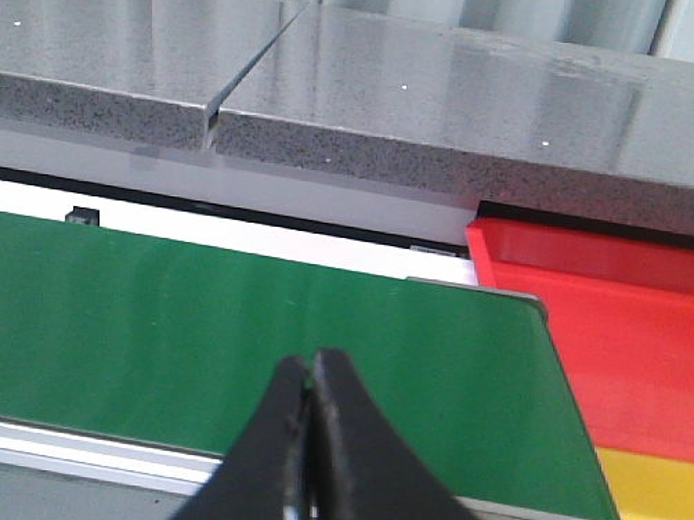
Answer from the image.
Operator: Which of the point at column 372, row 302 and the point at column 299, row 410 is the camera farther from?
Robot: The point at column 372, row 302.
Operator: So how far away from us is the point at column 105, row 166 in this picture in centimeters?
Robot: 55.3 centimetres.
Operator: what is distance between the point at column 105, row 166 and the point at column 372, row 302
In centimeters, please.
Robot: 31.3 centimetres.
